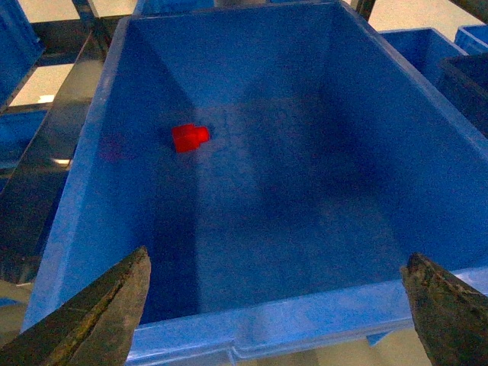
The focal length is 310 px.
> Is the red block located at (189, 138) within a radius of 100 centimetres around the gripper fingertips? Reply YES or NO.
YES
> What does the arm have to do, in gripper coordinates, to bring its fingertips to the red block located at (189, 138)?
11.4 centimetres left, 10.8 centimetres down, 39.6 centimetres forward
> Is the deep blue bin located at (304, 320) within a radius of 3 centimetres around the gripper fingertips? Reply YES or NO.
NO
